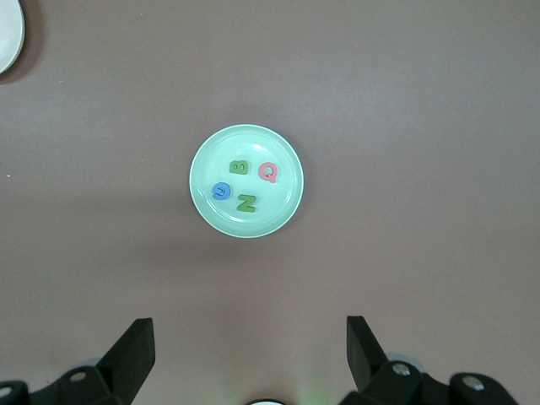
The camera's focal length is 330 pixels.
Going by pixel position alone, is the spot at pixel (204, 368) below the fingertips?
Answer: Yes.
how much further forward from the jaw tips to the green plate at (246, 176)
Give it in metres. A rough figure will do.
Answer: The green plate at (246, 176) is 0.43 m ahead.
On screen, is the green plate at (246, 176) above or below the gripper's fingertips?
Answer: In the image, the green plate at (246, 176) is above the gripper's fingertips.
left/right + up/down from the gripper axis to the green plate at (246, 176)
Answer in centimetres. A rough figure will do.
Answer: It's 3 cm left and 6 cm up.
